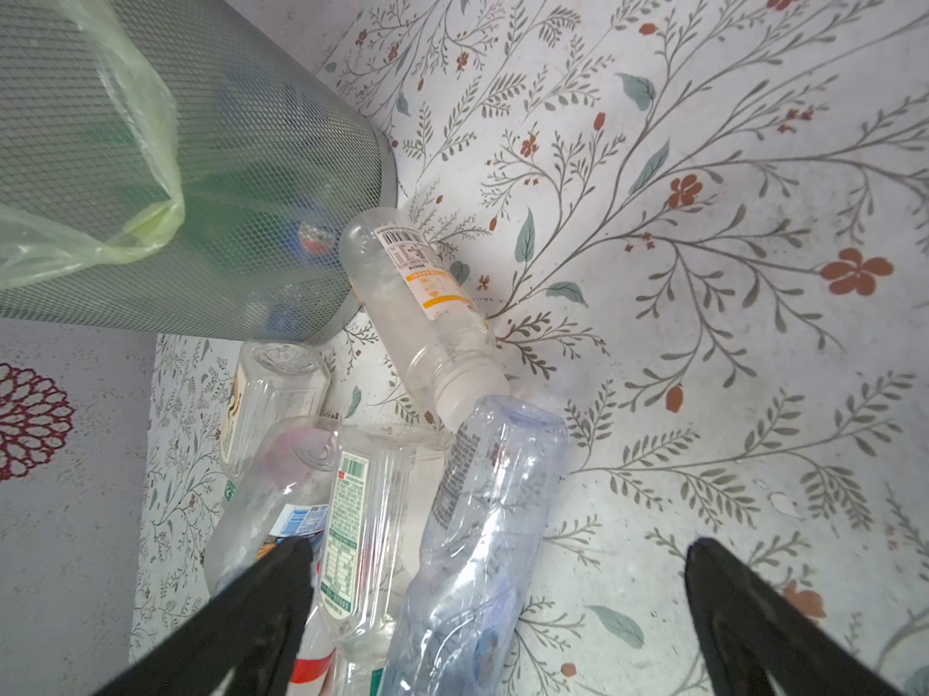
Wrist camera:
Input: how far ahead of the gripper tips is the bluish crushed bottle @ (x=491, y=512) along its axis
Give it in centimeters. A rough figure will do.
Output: 6
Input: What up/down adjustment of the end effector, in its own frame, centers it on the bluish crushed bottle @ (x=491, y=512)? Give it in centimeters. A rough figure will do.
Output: 5 down
